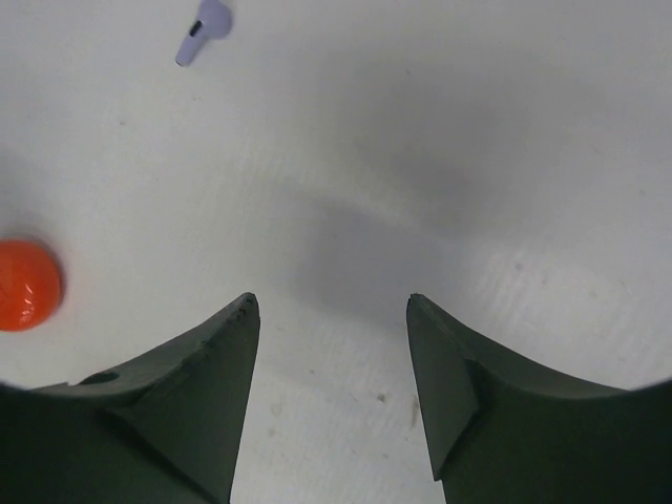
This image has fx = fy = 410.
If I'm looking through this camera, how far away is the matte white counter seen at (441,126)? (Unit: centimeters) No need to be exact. ~17 cm
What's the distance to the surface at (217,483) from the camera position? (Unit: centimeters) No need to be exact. ~10 cm
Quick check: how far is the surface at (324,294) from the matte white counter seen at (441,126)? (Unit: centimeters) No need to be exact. ~9 cm
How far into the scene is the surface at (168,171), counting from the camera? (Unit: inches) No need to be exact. ~8 in
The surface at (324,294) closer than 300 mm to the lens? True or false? True
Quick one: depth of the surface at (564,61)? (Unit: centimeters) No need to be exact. ~16 cm
